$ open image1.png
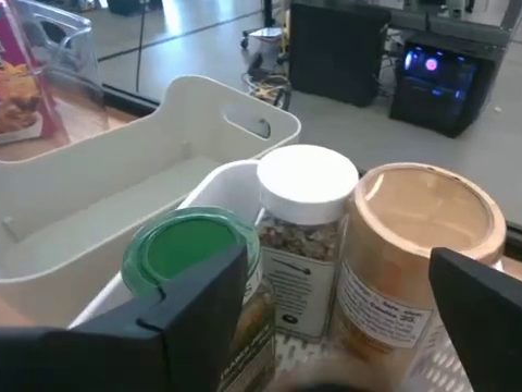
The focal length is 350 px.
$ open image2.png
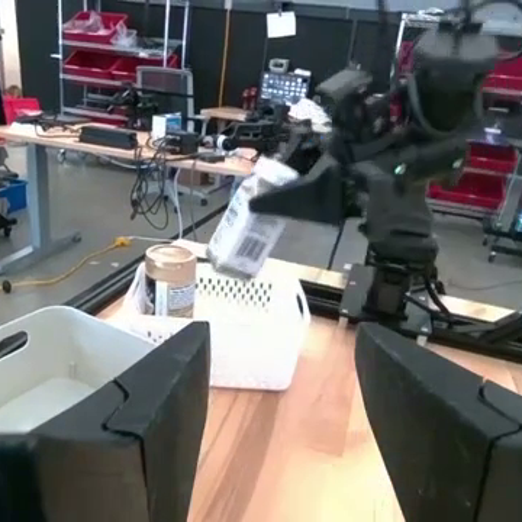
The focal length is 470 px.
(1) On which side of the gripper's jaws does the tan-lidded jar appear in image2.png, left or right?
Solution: left
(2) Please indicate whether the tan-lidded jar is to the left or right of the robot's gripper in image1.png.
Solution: right
